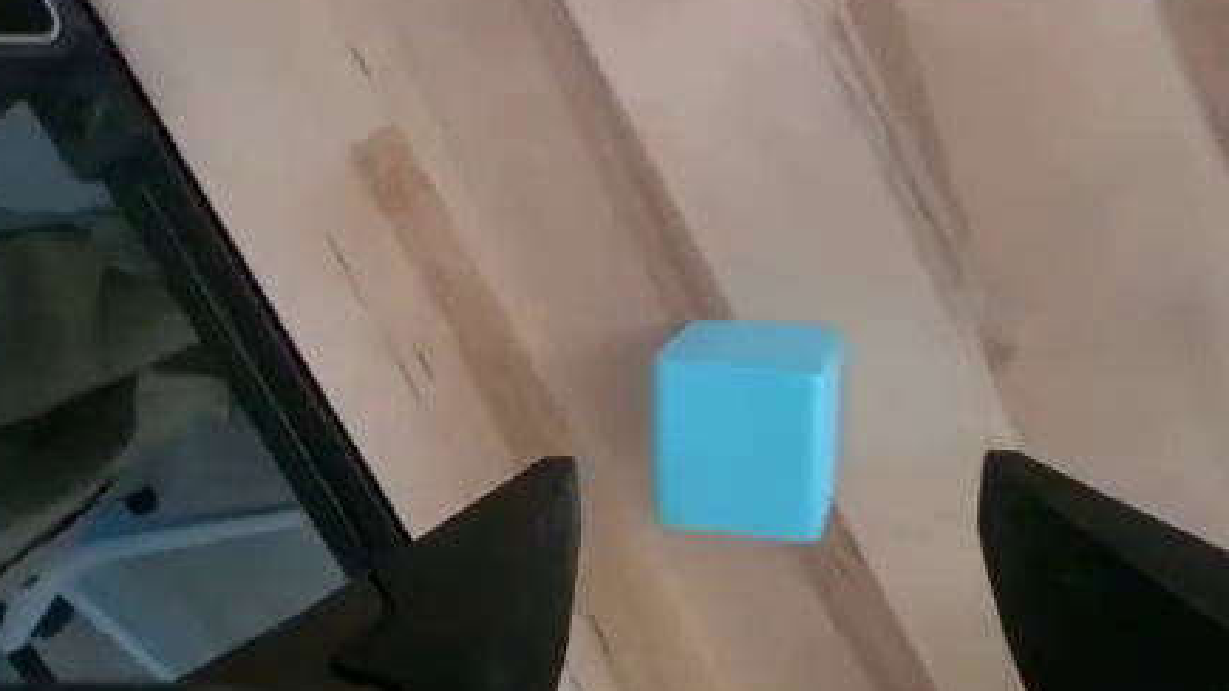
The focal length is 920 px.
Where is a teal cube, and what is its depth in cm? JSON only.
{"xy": [746, 423], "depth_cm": 15.1}
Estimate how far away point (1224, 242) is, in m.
0.15
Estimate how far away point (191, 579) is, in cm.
115.4
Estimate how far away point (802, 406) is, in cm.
14.7
